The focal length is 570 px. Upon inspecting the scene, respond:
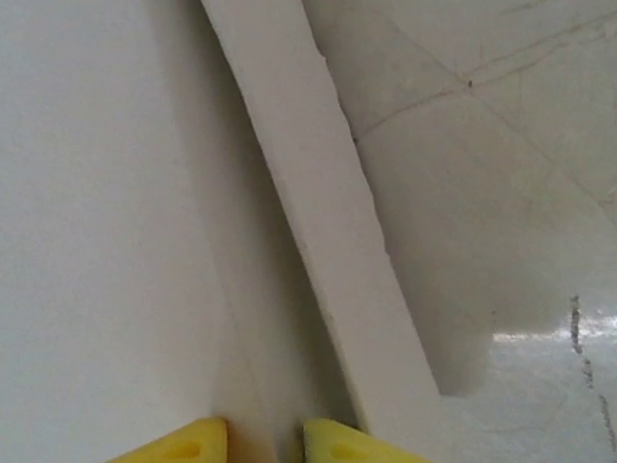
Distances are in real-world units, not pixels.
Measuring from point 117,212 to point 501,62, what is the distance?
65 mm

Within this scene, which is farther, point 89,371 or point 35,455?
point 35,455

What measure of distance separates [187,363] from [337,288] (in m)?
0.027

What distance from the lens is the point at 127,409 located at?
0.102 metres

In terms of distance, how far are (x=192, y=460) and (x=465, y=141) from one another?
2.66 inches

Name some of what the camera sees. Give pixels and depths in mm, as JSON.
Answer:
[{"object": "broad white panel", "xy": [20, 179], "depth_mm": 99}]

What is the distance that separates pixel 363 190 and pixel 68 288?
0.058 m

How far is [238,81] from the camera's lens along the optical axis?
78 mm

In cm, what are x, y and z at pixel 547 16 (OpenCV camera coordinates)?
(3.5, -3.1, 8.5)

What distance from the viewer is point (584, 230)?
0.098 meters

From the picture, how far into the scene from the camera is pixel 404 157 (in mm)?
106

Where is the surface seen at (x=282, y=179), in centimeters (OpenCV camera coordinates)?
(-0.4, -0.8, 8.3)

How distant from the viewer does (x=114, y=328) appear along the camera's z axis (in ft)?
0.317

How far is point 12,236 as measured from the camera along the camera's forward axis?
0.350 ft

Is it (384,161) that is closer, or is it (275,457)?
(275,457)

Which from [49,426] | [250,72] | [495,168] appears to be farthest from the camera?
[49,426]

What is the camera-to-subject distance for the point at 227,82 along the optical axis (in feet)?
0.258

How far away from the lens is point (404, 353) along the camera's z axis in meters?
0.113
